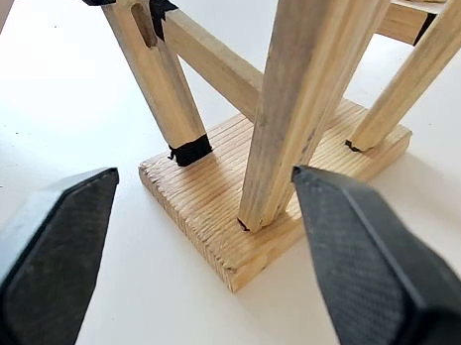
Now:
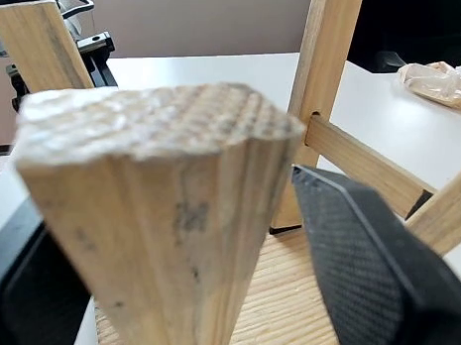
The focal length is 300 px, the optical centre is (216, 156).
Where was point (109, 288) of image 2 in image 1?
moved
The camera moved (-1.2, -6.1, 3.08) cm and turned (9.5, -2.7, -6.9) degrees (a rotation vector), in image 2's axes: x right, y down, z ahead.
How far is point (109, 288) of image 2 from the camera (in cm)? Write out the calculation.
Same point in image 1: it moved, so can't triangulate
Depth: about 6.8 cm
